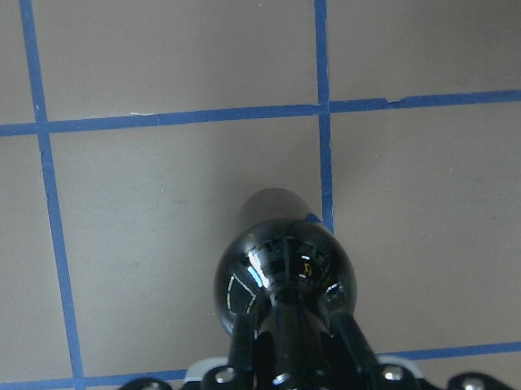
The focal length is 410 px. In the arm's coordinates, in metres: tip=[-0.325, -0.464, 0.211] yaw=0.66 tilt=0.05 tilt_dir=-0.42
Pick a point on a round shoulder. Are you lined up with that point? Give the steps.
Round shoulder: at (282, 271)
Spot straight below the gripper: (270, 219)
Offset right in the image ≈ -0.002 m
Offset up in the image ≈ 0.017 m, ignoring height (the point only appears below the landing spot because of the viewpoint)
Image right, in the arm's axes = (cos(yaw), sin(yaw)) = (cos(0.66), sin(0.66)) = (0.790, 0.613)
Image up, in the arm's axes = (-sin(yaw), cos(yaw)) = (-0.613, 0.790)
Move = offset right · image right + offset up · image up = -0.002 · (0.790, 0.613) + 0.017 · (-0.613, 0.790) = (-0.012, 0.012) m
New position = tip + move = (-0.325, -0.464) + (-0.012, 0.012) = (-0.337, -0.452) m
Length of the move = √((-0.012)² + 0.012²) = 0.017 m
Lined up (within 0.02 m)? 0.017 < 0.02, so yes
